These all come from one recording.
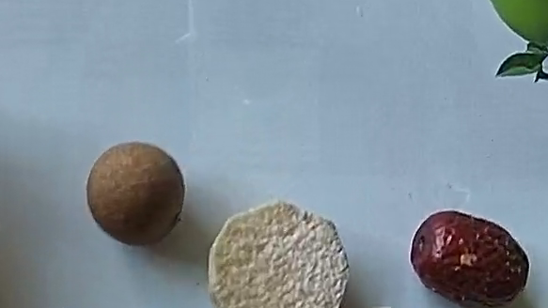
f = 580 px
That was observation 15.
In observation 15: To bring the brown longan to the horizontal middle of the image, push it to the right.
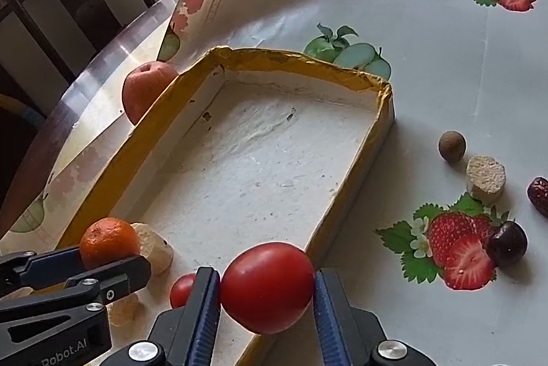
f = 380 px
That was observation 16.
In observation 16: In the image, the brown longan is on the right.
